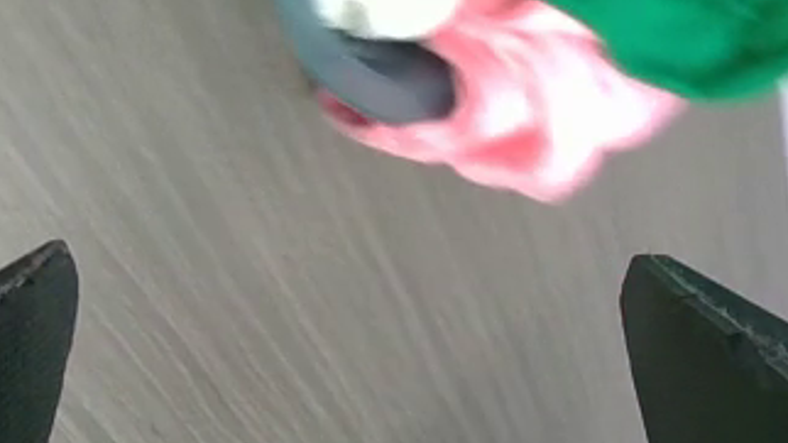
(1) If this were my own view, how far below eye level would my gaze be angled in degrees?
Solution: 44
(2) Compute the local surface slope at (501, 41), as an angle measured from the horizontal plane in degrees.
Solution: 36
